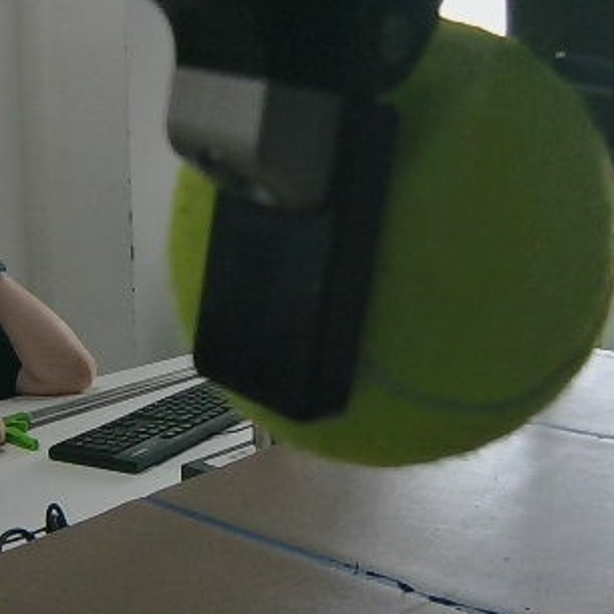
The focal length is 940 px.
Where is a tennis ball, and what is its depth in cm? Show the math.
Location: (502, 234)
Endpoints: (368, 463), (561, 80)
Apparent size = √((561 − 368)² + (463 − 80)²) = 429 px
True size ≈ 9.5 cm
Depth = focal length × true size / apparent size = 940 × 9.5 / 429 = 20.8 cm
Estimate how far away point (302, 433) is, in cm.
20.8
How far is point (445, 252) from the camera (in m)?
0.194
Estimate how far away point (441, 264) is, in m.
0.195
